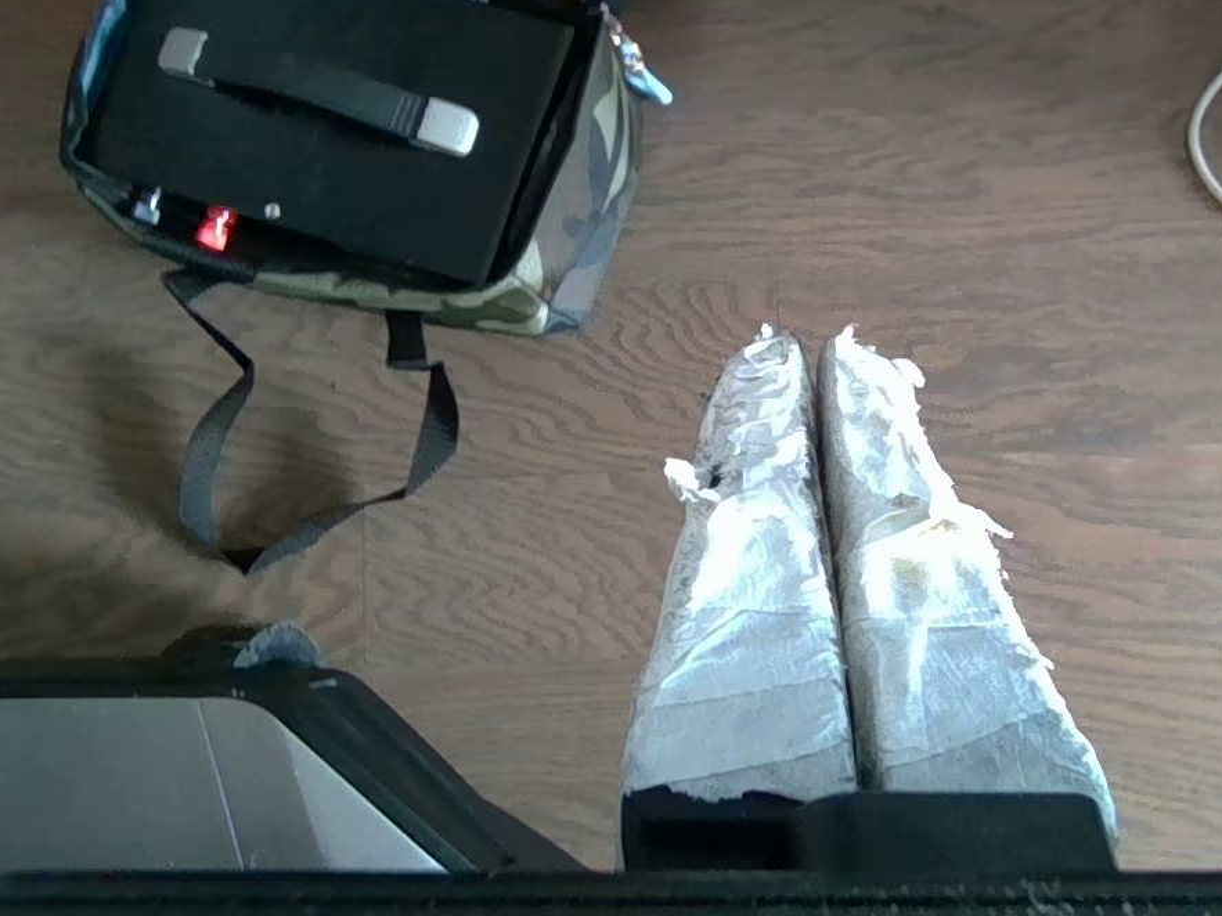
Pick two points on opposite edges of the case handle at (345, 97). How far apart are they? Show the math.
True size ≈ 19.6 cm
Edges: (162, 45), (476, 135)
Size in pixels = √((476 − 162)² + (135 − 45)²) = 327 px
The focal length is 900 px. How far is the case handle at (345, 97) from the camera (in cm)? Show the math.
Depth = focal length × true size ÷ size in pixels = 900 × 19.6 ÷ 327 = 53.9 cm
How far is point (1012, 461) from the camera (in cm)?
61.9
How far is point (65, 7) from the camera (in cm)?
70.2
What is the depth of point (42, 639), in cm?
63.9
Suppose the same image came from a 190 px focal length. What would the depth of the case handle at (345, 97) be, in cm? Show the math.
Depth = focal length × true size ÷ size in pixels = 190 × 19.6 ÷ 327 = 11.4 cm
